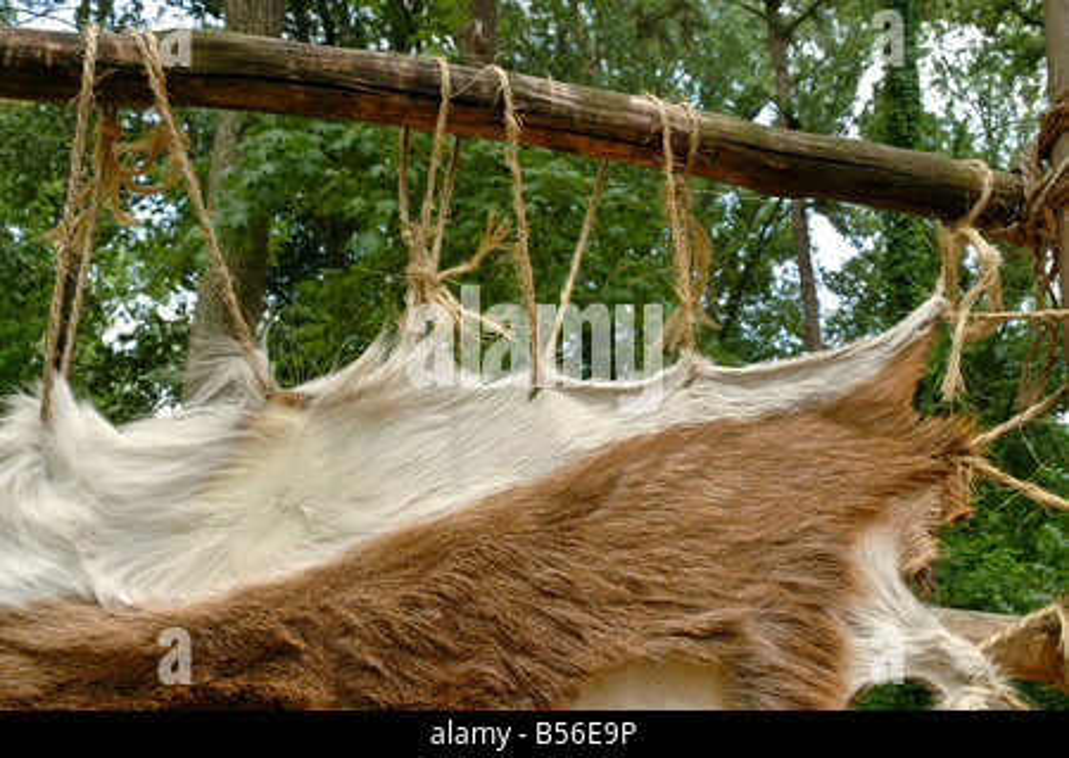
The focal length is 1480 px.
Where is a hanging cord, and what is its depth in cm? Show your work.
Pixel: (70, 224)
Edge pixels: (46, 419), (93, 24)
Size in pixels = √((93 − 46)² + (419 − 24)²) = 398 px
True size ≈ 42.0 cm
Depth = focal length × true size ÷ size in pixels = 1480 × 42.0 ÷ 398 = 156.2 cm
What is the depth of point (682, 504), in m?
1.590
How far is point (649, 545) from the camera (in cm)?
156.3
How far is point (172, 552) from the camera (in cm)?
152.2
